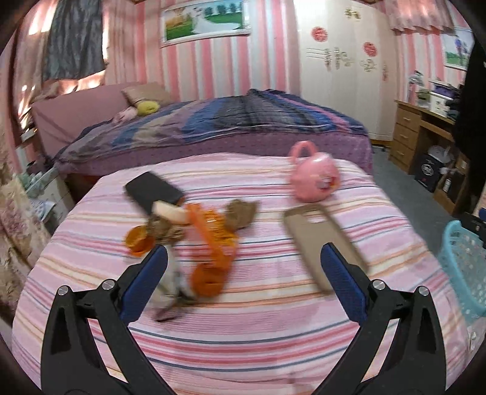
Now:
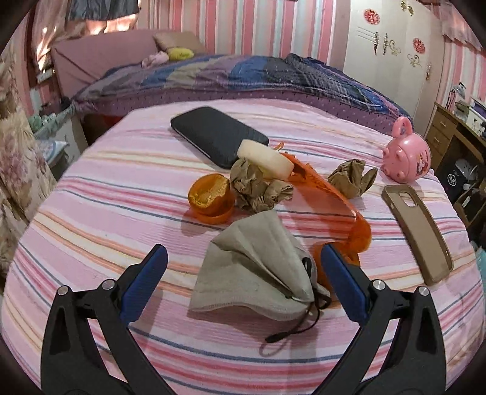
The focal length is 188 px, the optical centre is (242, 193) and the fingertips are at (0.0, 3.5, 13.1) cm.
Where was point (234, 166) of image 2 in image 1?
[150, 219]
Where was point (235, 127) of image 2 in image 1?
[163, 187]
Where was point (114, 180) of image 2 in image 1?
[89, 234]
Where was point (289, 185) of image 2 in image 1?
[179, 228]
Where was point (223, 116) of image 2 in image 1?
[157, 179]
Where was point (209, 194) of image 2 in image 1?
[136, 238]
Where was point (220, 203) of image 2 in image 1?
[143, 243]
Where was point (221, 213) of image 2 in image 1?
[145, 249]
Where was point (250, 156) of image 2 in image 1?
[157, 211]
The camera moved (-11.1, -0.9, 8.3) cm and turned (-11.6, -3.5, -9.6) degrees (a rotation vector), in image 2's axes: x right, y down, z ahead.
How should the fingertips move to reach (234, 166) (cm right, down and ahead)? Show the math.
Match in image 1: (150, 219)
Lens distortion: too large to triangulate
Estimated depth ≈ 17.1 cm
Right of the camera = (x - centre x) * depth / focal length = (234 - 242) * 17.1 / 188 = -0.7 cm
Down from the camera = (y - centre y) * depth / focal length = (166 - 193) * 17.1 / 188 = -2.5 cm
From the fingertips = (right, down, depth) - fingertips = (-0.7, -2.5, 17.1) - (0.0, 3.5, 13.1) = (-0.7, -6.0, 4.0) cm
Is that point where the fingertips would close? no
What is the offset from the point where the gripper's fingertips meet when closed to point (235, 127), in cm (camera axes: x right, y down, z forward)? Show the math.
Match in image 1: (163, 187)
Lens distortion: too large to triangulate
Estimated depth ≈ 25.9 cm
Right of the camera ≈ -1.0 cm
Down from the camera ≈ -9.5 cm
From the fingertips = (right, down, depth) - fingertips = (-1.0, -9.5, 25.9) - (0.0, 3.5, 13.1) = (-1.0, -13.0, 12.8) cm
Is that point where the fingertips would close? no
